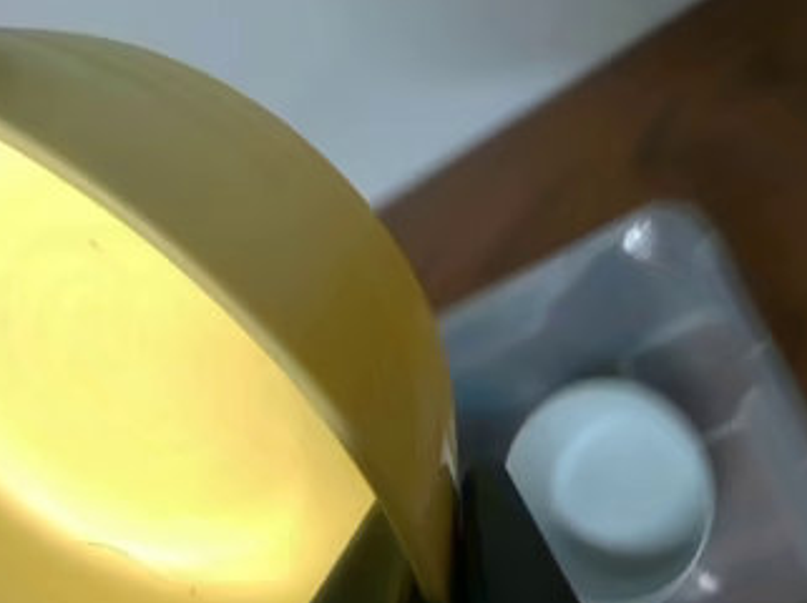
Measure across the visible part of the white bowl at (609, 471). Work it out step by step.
Real span: about 12.6 cm
Opposite edges: (568, 388), (675, 585)
Apparent span = sqrt((675 - 568)^2 + (585 - 388)^2) = 224 px
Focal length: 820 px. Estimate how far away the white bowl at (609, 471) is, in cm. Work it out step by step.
Depth = focal length * real span / apparent span = 820 * 12.6 / 224 = 46.1 cm
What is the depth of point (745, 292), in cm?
49.9
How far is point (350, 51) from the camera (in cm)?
49.0
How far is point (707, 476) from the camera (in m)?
0.469
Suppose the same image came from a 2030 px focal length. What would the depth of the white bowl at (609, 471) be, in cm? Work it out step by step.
Depth = focal length * real span / apparent span = 2030 * 12.6 / 224 = 114.2 cm
